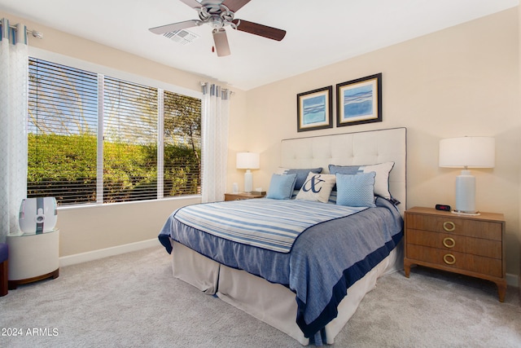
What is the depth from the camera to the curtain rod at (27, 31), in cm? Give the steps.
Opposite edges: (9, 27), (43, 35)
Physical size across the line of sight ~ 35.9 cm
Apparent size = sqrt((43 - 9)**2 + (35 - 27)**2) = 35 px
Focal length ~ 250 px
Distance from the camera = focal length * physical size / apparent size = 250 * 35.9 / 35 = 256.4 cm
